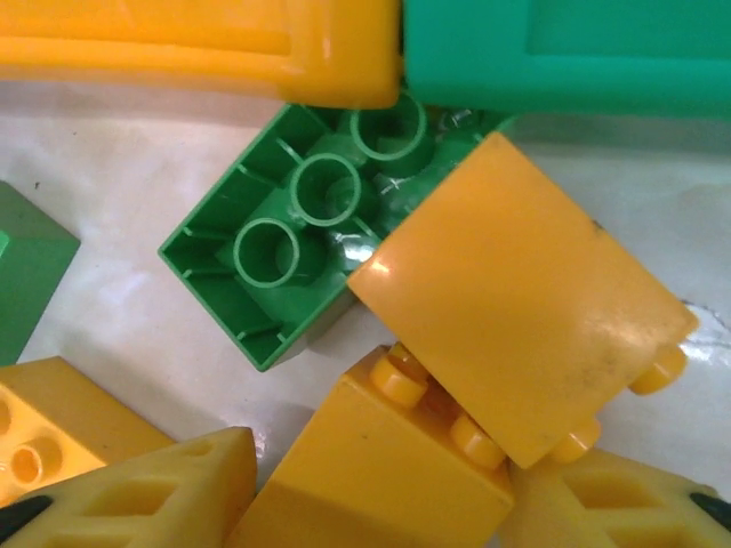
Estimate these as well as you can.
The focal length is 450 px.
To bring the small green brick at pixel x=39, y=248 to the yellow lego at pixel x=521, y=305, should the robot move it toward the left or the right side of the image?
right
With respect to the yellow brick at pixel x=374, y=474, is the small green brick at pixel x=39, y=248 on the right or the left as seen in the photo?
left
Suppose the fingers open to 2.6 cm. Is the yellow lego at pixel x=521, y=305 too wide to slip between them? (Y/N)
Y
